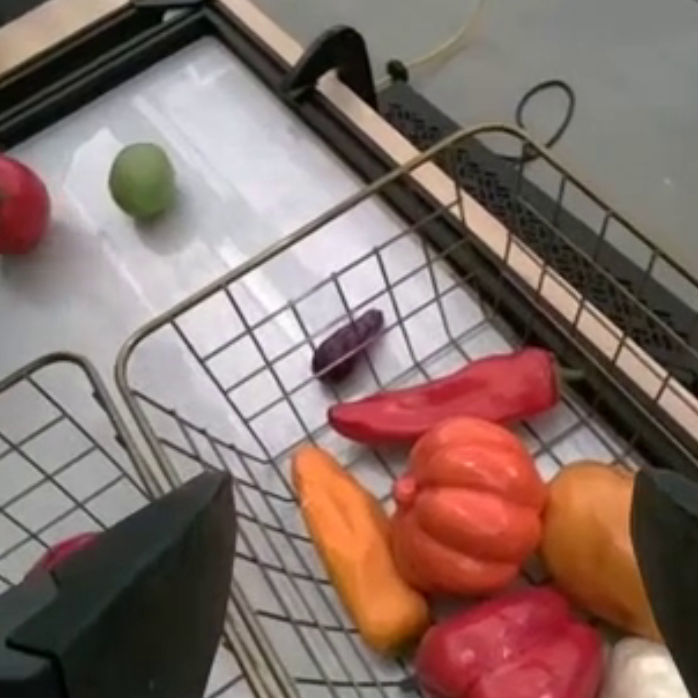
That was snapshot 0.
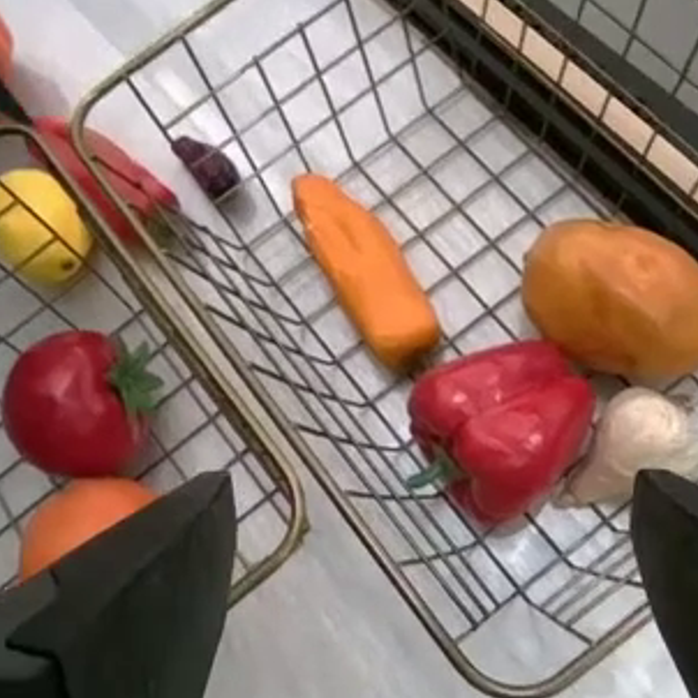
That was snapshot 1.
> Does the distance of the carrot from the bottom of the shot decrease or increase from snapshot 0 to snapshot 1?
increase
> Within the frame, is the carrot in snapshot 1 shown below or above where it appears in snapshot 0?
above
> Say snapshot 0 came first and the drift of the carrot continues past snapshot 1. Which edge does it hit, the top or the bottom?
the top
